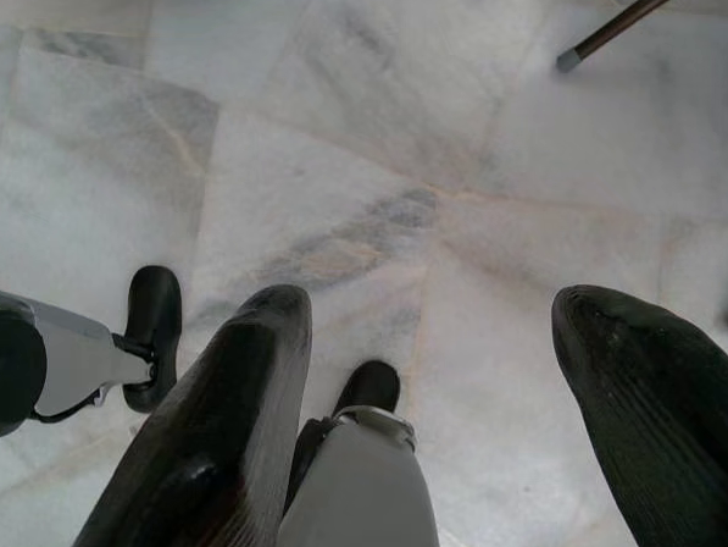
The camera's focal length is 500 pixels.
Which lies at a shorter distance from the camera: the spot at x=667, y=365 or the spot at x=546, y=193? the spot at x=667, y=365
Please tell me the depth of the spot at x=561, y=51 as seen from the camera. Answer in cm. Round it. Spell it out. sixty-eight centimetres
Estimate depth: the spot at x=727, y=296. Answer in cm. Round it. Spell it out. sixty-three centimetres
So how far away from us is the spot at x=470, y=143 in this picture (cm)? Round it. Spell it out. sixty-seven centimetres
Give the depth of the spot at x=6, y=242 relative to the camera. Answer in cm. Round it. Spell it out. seventy-one centimetres
